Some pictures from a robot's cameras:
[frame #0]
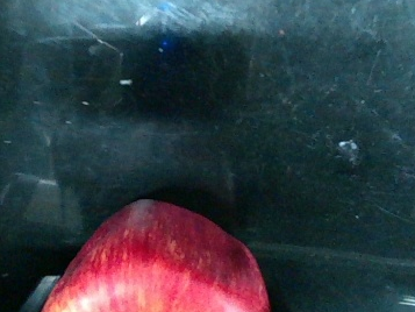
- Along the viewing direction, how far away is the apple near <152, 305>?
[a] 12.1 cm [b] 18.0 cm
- a
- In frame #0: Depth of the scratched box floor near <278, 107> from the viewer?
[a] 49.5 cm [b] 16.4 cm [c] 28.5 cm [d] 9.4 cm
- b
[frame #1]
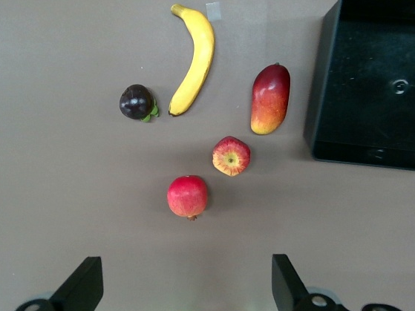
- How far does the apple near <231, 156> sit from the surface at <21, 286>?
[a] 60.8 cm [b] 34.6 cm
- a
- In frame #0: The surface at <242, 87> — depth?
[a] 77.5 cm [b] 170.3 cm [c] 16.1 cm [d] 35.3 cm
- c
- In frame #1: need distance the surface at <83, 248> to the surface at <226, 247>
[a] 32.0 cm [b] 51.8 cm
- a
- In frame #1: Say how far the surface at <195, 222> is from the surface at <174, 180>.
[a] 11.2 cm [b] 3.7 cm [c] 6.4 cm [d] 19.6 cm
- a
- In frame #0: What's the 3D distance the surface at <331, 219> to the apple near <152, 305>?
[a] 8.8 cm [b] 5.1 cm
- a
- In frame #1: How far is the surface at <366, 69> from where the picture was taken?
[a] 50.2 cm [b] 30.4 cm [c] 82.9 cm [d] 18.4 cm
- a
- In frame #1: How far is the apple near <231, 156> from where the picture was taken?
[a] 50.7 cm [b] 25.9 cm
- a
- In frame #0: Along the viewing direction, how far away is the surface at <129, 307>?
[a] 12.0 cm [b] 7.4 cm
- a
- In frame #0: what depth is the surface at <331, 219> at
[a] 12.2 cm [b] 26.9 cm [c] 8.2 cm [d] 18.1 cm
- d
